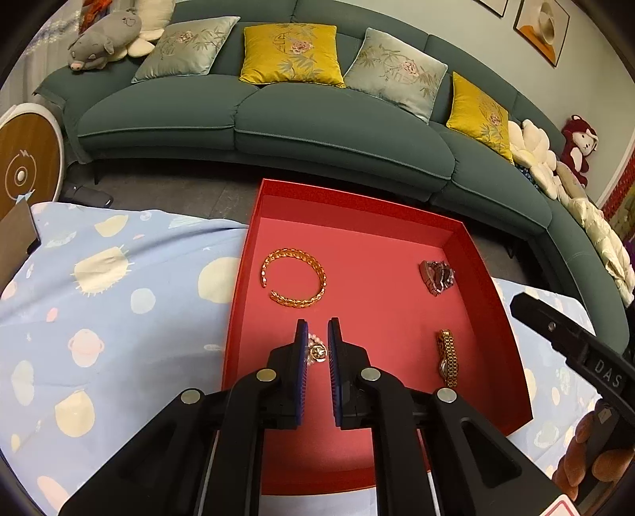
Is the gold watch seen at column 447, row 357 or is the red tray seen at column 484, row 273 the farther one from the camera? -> the red tray
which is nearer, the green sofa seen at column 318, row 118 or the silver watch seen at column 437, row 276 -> the silver watch
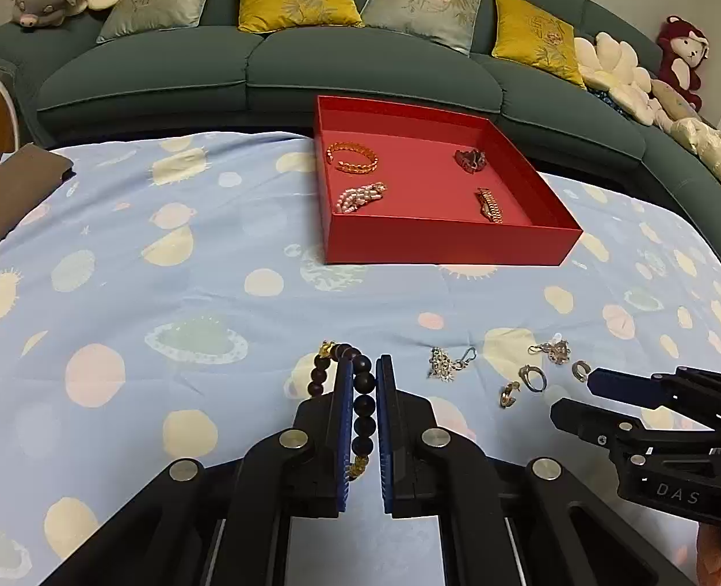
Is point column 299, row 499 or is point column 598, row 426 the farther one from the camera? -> point column 598, row 426
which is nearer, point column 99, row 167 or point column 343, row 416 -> point column 343, row 416
